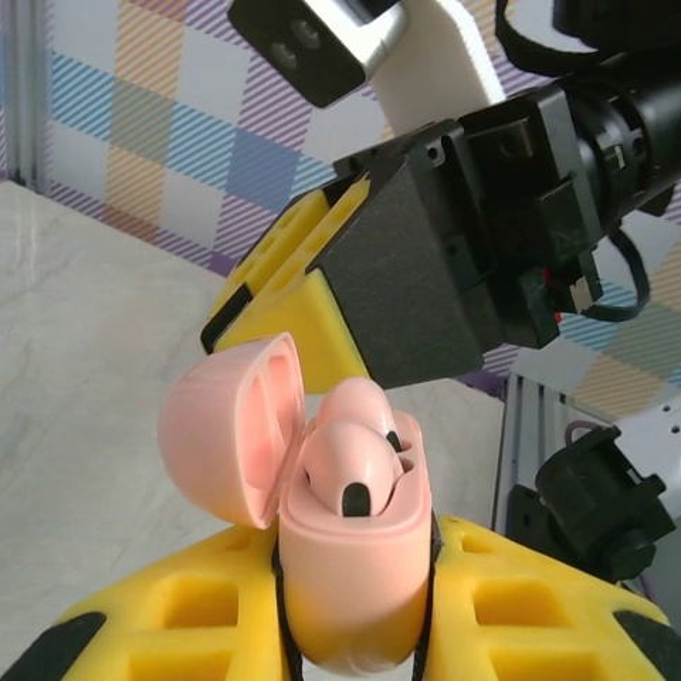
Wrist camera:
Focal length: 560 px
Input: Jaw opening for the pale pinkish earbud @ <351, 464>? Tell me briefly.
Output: Probably around 1.3 centimetres.
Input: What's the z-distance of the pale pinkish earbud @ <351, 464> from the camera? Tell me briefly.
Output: Its depth is about 6.6 centimetres.
